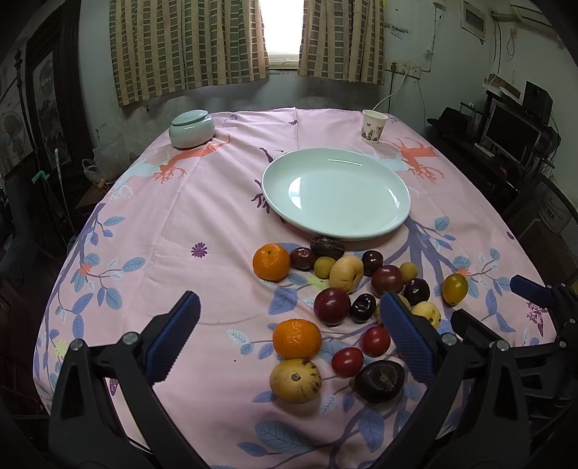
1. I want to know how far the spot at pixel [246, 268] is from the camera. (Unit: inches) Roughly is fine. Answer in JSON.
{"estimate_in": 11}
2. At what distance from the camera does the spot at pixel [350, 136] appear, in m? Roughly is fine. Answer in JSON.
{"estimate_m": 0.58}
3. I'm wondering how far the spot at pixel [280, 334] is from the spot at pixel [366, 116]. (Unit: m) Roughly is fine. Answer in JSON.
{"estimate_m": 0.56}
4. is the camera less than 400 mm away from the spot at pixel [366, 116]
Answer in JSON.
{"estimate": false}
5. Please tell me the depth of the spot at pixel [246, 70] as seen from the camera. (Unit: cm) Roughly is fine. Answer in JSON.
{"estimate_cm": 89}
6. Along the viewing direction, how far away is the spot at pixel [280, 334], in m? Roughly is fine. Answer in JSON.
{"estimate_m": 0.19}
